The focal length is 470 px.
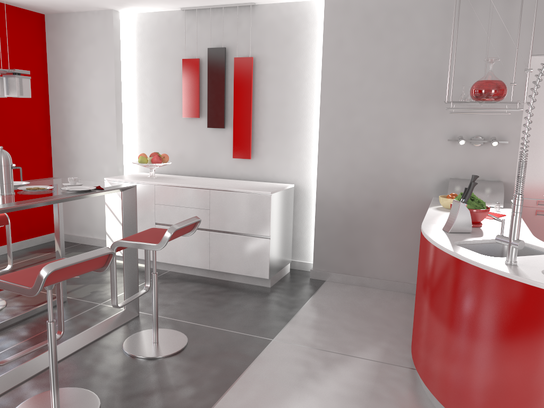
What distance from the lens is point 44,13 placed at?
206 inches

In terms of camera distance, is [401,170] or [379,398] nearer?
[379,398]

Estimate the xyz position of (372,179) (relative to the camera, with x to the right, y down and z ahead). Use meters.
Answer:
(0.89, -0.22, 4.20)

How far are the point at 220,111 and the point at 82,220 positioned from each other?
2161 millimetres

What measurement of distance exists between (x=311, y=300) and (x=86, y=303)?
183cm

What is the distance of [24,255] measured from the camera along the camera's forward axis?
5045 millimetres

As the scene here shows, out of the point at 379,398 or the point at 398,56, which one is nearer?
the point at 379,398

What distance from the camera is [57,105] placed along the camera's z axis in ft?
17.8

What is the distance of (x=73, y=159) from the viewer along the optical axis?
545cm

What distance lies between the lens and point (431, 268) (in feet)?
8.17

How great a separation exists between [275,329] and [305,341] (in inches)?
10.8

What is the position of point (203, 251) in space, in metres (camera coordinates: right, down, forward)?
(-0.64, 0.45, 4.41)

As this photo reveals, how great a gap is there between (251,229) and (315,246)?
27.5 inches

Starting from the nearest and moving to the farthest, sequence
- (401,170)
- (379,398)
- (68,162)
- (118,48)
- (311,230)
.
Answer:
(379,398)
(401,170)
(311,230)
(118,48)
(68,162)

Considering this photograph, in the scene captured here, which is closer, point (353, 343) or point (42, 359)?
point (42, 359)

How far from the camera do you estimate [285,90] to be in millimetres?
4601

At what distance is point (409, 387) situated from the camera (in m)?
2.69

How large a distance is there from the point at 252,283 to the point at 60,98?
315 cm

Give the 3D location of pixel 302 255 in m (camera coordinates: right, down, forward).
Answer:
(0.31, 0.52, 4.79)

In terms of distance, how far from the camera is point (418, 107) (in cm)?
397

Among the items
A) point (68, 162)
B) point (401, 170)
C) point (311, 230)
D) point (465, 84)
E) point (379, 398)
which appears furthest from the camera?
point (68, 162)

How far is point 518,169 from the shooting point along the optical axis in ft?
6.62

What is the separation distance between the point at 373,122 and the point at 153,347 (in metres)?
2.56
